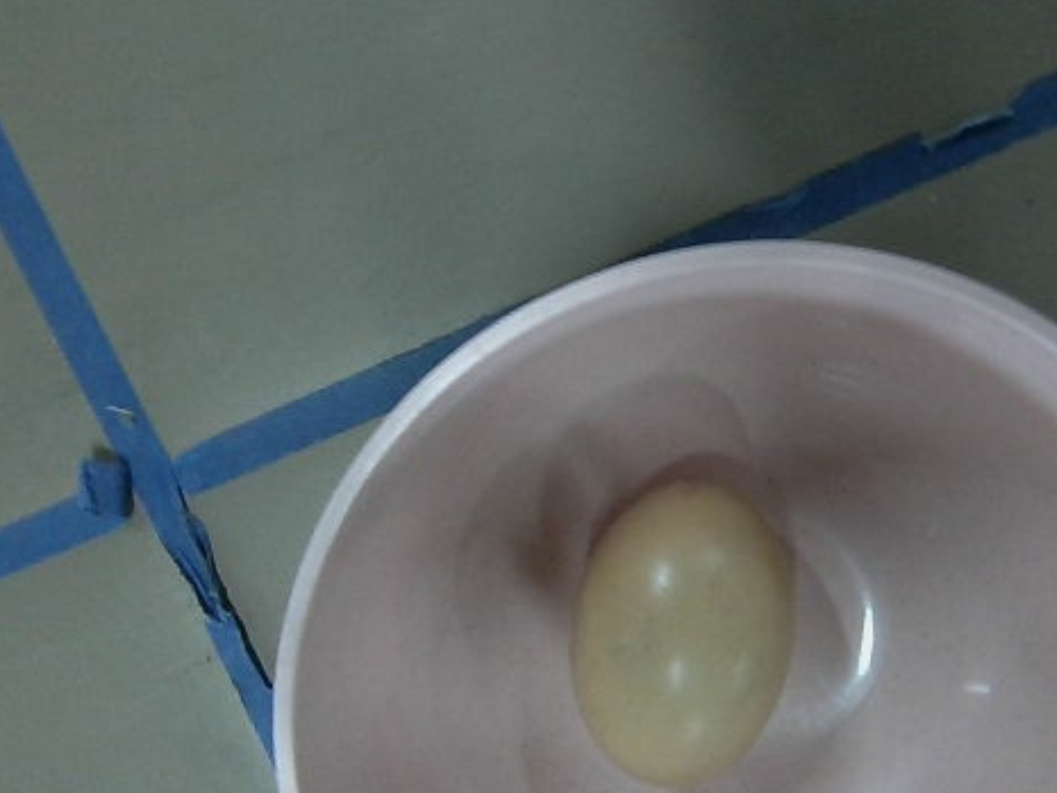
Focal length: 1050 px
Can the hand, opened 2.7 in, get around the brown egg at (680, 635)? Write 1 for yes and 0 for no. 1
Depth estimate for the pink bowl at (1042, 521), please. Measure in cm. It's roughly 19.9 cm from the lens.
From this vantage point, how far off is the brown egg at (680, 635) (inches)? The depth is 7.6 in.
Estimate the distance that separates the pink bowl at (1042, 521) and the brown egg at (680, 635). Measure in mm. approx 72 mm
